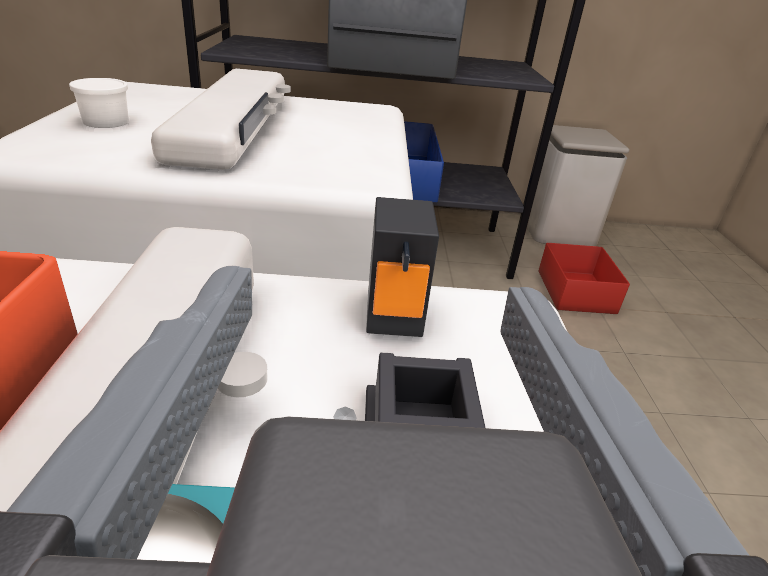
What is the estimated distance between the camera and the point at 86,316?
529mm

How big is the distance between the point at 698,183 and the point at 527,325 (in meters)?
3.48

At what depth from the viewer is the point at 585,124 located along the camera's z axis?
287.1cm

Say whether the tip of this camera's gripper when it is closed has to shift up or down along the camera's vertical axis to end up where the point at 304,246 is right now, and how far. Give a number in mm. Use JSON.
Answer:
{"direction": "up", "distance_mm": 71}

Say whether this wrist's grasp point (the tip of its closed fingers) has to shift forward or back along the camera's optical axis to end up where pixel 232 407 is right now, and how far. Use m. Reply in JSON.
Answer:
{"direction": "forward", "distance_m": 0.275}

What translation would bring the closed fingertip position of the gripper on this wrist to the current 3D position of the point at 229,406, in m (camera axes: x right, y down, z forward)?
(-0.130, 0.097, 0.276)

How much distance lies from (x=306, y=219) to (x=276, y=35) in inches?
86.64

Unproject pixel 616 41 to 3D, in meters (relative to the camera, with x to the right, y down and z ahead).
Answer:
(1.177, -1.247, 2.647)

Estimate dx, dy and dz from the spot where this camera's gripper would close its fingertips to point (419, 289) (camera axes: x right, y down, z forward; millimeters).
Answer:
(36, -3, 339)

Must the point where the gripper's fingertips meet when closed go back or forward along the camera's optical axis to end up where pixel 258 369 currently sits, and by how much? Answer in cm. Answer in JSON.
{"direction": "forward", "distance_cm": 24.1}

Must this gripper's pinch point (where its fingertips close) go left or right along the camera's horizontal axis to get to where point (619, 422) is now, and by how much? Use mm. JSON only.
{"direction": "right", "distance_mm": 49}

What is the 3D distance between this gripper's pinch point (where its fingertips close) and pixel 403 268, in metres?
0.30

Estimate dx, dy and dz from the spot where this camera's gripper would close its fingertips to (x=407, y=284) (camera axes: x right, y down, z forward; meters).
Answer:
(0.024, -0.007, 0.336)

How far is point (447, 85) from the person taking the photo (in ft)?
9.06

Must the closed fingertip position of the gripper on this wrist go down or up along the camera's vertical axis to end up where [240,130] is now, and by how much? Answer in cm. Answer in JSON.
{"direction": "up", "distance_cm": 25.6}

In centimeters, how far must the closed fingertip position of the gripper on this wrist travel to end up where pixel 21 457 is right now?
25.4

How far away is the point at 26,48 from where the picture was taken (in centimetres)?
266.5

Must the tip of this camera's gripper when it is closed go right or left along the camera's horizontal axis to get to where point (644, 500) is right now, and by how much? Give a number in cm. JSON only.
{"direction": "right", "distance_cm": 4.5}

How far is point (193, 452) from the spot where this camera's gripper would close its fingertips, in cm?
30.1

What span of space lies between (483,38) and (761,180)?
1727 mm
